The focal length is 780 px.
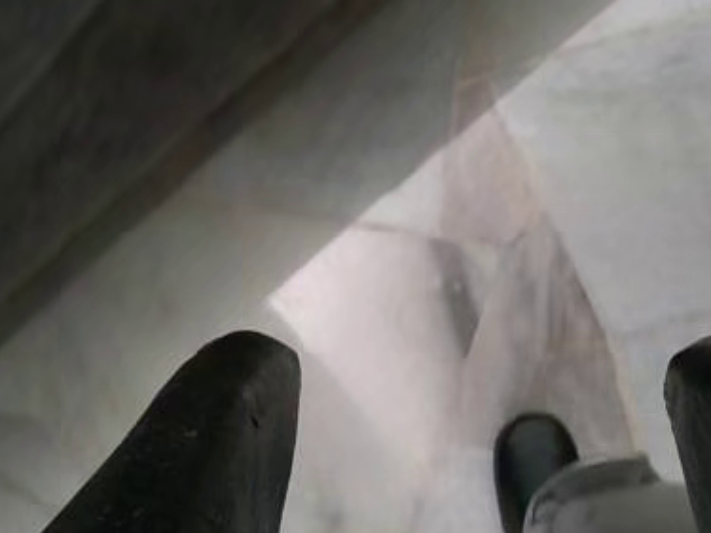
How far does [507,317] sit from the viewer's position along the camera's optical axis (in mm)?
622

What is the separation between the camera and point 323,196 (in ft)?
2.123

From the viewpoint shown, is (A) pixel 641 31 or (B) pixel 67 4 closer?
(B) pixel 67 4

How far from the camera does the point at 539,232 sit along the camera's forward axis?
0.626 m

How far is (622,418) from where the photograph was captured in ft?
1.998

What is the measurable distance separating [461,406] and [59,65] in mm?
404

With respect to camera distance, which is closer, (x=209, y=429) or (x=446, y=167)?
(x=209, y=429)

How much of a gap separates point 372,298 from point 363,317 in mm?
17

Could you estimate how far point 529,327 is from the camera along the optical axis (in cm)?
62.2

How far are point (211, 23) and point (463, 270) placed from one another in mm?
319

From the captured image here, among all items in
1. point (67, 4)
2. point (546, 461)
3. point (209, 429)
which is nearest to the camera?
point (209, 429)

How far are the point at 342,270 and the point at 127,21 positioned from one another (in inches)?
13.32

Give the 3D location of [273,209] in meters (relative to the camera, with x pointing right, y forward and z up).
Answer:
(-0.066, 0.653, 0.046)

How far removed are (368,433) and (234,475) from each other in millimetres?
565

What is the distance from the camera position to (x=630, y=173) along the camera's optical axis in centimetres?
62.0

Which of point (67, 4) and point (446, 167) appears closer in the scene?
point (67, 4)

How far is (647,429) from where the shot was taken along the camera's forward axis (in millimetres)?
605

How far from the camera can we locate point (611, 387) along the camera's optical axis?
24.11 inches

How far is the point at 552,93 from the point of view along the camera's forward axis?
633mm

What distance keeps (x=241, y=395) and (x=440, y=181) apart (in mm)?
564

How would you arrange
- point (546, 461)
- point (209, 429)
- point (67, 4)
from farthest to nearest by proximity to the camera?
point (546, 461)
point (67, 4)
point (209, 429)

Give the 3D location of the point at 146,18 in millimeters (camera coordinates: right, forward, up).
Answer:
(-85, 334, 101)

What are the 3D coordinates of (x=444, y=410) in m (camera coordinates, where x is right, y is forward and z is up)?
(0.073, 0.616, -0.117)
